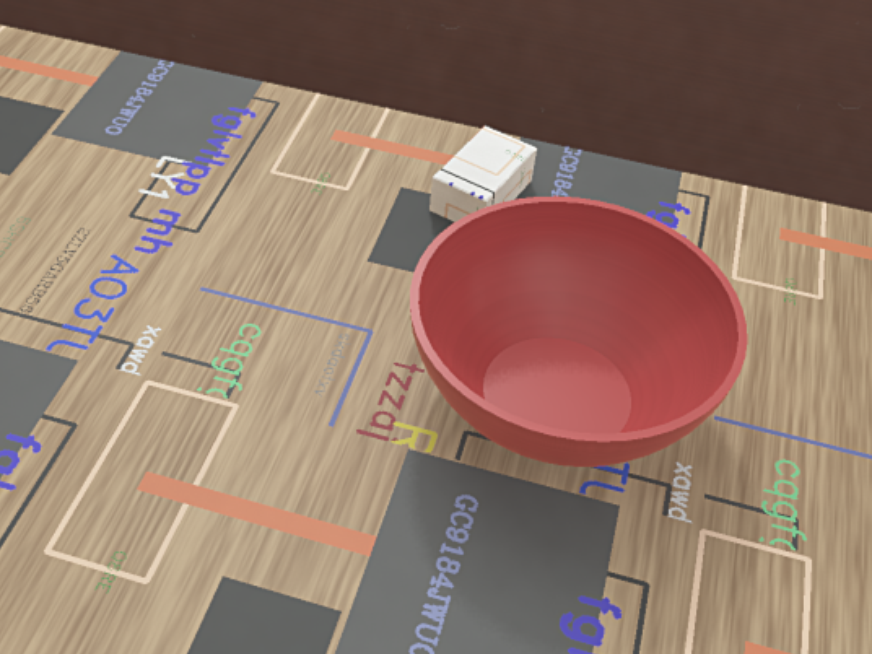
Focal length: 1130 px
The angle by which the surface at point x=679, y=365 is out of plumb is 37 deg.
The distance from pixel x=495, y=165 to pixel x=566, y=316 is 10.3 cm.
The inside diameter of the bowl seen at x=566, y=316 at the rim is 13.8 cm.
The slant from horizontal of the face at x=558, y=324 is 44 deg.
